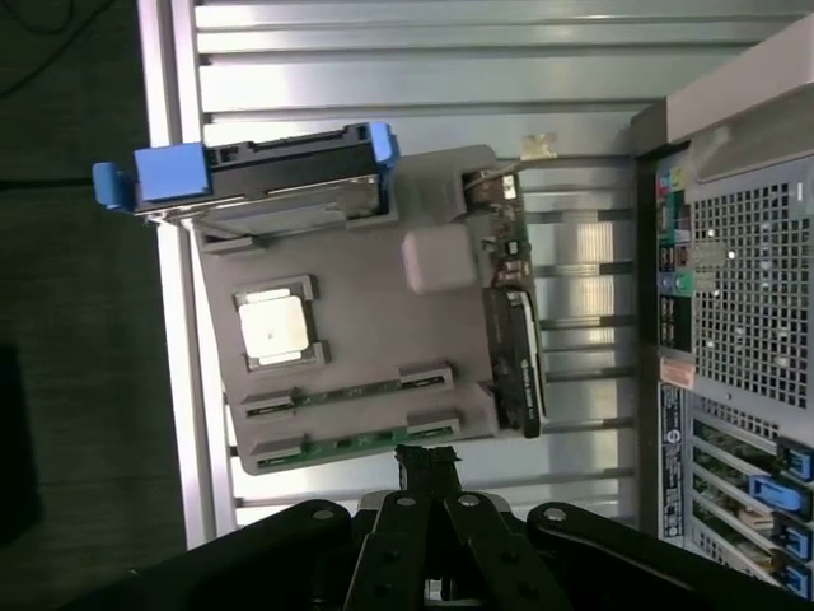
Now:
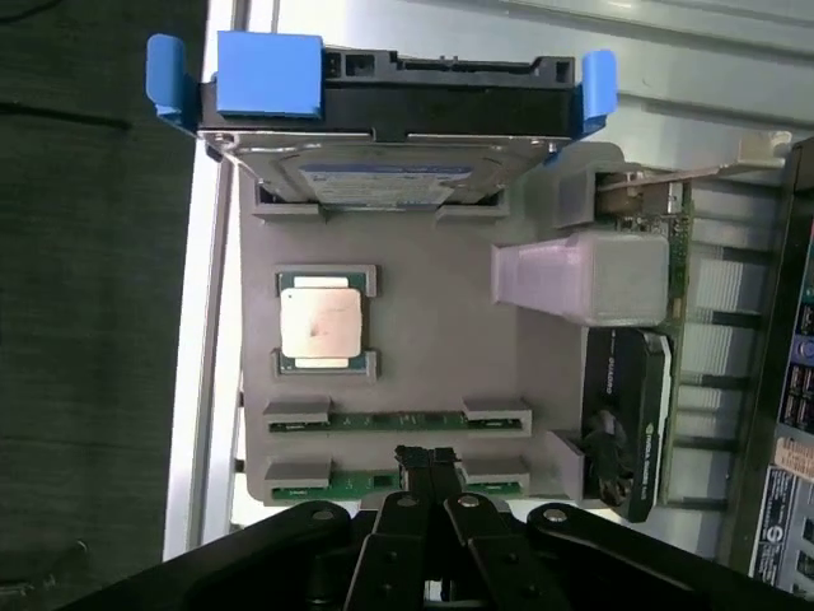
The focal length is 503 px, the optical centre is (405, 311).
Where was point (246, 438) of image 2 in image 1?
[234, 428]
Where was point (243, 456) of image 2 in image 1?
[235, 443]
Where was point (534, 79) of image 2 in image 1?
[344, 141]
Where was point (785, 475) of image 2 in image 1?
[672, 387]
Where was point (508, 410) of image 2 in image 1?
[432, 370]
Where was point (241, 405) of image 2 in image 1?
[226, 403]
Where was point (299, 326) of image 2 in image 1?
[257, 332]
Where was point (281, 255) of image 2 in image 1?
[234, 279]
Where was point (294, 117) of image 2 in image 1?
[192, 196]
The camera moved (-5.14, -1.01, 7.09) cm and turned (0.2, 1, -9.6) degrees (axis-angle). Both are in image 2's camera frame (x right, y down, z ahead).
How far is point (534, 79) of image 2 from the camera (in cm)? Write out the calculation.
Match in image 1: (344, 141)
Lens distortion: small
With the camera's turn undone = (344, 141) rotated by (-0.2, -1, 9.6) degrees = (364, 134)
Disparity in x = 364 - 534 = -170 px
Pixels from centre = 364 - 405 = -41 px
Depth = (focal length * move right - pixels from centre * move ahead) / disparity = (503 * (-5.14) - (-41) * 7.09) / (-170) = (-2585.42 - (-290.69)) / (-170) = -2294.73 / (-170) = 13.5 cm
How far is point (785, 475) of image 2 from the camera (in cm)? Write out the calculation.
Match in image 1: (672, 387)
Lens distortion: small
With the camera's turn undone = (672, 387) rotated by (-0.2, -1, 9.6) degrees = (645, 431)
Disparity in x = 645 - 785 = -140 px
Pixels from centre = 645 - 405 = 240 px
Depth = (focal length * move right - pixels from centre * move ahead) / disparity = (503 * (-5.14) - 240 * 7.09) / (-140) = (-2585.42 - 1701.6) / (-140) = -4287.02 / (-140) = 30.6 cm
